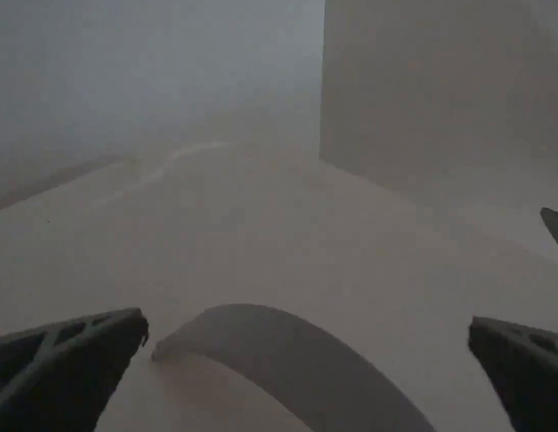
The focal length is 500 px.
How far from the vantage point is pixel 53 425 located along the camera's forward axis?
8.2 centimetres

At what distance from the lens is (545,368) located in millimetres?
82

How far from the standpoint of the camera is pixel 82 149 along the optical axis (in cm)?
43.6

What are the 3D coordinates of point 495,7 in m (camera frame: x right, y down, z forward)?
(0.214, -0.205, 0.456)

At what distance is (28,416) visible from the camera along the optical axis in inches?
2.99

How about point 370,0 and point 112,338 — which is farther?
point 370,0

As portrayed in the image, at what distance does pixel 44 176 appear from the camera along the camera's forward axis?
41.8cm

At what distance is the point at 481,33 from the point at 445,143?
138 millimetres

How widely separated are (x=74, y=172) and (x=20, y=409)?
39.9cm

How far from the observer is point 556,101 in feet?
1.512

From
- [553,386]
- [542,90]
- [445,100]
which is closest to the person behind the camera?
[553,386]

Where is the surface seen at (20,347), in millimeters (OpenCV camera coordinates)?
(-45, 23, 86)

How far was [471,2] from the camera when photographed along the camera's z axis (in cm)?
47.1

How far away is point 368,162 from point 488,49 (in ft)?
0.762

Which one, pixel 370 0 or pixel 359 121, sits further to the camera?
pixel 359 121

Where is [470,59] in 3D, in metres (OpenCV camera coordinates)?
(0.203, -0.165, 0.501)

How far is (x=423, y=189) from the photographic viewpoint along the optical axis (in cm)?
63.0

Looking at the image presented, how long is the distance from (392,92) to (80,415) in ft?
1.845

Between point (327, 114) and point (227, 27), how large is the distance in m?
0.224

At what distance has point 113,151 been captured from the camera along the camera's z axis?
46.1cm

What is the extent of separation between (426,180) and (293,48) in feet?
0.772

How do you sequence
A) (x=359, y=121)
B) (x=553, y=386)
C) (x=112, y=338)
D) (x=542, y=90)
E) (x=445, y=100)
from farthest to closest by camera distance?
(x=359, y=121) → (x=445, y=100) → (x=542, y=90) → (x=112, y=338) → (x=553, y=386)
